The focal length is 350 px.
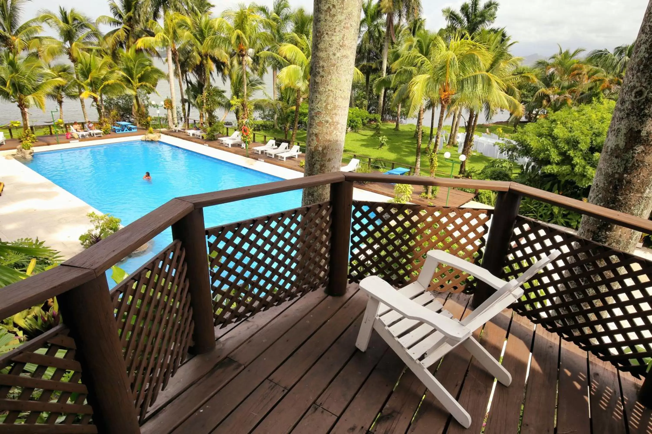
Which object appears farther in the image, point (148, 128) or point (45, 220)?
point (148, 128)

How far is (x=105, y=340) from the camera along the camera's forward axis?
4.30 ft

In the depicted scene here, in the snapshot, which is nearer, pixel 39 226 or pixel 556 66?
pixel 39 226

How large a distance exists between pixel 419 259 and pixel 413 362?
50.5 inches

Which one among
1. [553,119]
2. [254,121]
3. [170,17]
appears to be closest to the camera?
[553,119]

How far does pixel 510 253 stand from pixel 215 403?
2353 mm

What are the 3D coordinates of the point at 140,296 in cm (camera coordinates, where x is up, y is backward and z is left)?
(-36, -159, 84)

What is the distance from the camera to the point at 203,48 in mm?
18609

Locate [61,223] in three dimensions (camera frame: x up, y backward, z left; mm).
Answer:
(-184, -9789, 7358)

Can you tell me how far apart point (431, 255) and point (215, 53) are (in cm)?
2095

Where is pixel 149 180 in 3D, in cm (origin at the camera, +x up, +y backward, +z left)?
(157, -1506, 753)

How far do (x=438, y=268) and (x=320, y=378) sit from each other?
151 centimetres

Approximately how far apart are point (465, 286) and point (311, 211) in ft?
5.11

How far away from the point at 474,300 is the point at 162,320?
2.49 m

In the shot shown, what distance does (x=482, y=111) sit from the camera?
785 inches

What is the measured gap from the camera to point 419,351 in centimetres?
208

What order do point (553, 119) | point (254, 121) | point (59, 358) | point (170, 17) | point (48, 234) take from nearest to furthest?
point (59, 358) → point (48, 234) → point (553, 119) → point (170, 17) → point (254, 121)

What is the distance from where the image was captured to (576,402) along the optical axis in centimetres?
219

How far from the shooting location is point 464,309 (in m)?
3.06

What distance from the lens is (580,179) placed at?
11102mm

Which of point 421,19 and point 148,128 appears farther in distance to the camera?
point 421,19

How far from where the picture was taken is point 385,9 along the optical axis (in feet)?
83.3

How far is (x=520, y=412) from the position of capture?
6.84 feet
